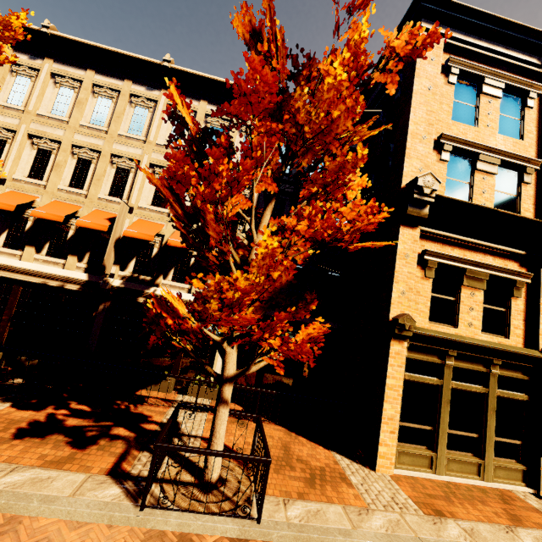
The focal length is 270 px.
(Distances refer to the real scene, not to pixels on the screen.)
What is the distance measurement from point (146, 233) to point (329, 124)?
26.2ft

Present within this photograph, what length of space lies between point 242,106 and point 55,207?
10.4 m

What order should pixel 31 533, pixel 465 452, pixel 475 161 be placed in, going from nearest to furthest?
pixel 31 533
pixel 465 452
pixel 475 161

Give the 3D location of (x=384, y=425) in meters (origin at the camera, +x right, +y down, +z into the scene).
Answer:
(3.07, 4.20, 7.37)

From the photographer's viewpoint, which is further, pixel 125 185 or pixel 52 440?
pixel 125 185

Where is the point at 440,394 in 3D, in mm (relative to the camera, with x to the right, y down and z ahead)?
(4983, 3616, 7953)

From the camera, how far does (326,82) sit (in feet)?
16.5

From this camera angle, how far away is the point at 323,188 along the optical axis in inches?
240

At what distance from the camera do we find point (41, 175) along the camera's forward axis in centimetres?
1130

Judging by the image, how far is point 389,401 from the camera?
294 inches

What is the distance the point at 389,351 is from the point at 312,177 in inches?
209

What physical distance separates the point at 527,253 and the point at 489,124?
4676 mm

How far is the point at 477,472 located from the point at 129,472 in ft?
30.3

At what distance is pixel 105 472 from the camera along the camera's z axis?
5.24 meters

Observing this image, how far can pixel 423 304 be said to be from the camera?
836 centimetres

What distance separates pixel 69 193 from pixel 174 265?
208 inches

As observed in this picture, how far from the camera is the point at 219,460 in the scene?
5.45 m

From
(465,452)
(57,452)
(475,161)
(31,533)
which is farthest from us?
(475,161)

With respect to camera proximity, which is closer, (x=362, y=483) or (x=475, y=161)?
(x=362, y=483)

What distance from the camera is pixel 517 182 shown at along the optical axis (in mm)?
9453

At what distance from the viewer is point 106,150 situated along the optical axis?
1160cm

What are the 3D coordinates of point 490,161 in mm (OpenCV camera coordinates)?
(7419, -3702, 9148)

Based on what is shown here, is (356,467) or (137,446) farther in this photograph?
(356,467)
